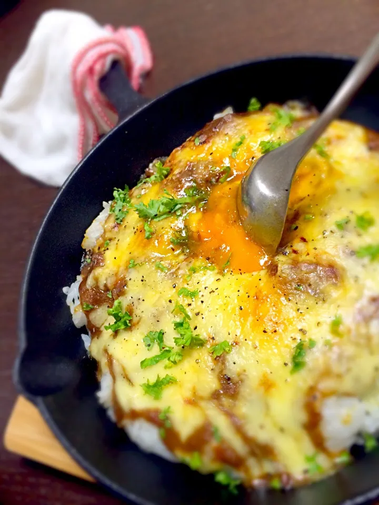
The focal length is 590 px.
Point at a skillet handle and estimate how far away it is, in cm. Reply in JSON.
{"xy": [120, 91], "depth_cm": 31.7}
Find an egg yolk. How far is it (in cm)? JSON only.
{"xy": [227, 233], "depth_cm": 26.6}
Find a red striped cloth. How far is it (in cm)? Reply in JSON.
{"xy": [96, 69], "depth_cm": 32.7}
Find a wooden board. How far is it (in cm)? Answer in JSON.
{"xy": [37, 440], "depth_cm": 28.9}
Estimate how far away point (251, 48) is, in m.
0.361
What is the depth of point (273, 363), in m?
0.237
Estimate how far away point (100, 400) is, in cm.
26.7
